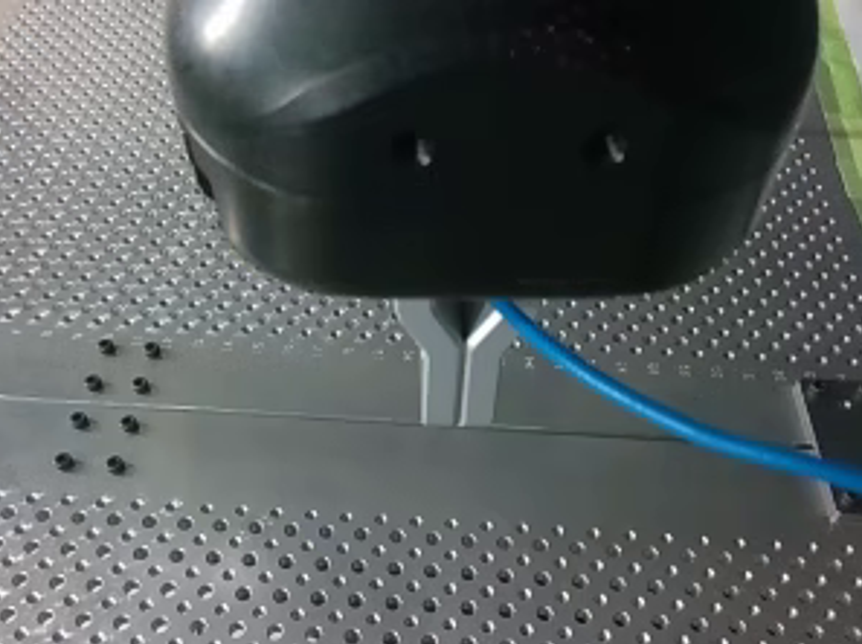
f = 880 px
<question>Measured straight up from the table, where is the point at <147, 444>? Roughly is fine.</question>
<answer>0 centimetres</answer>
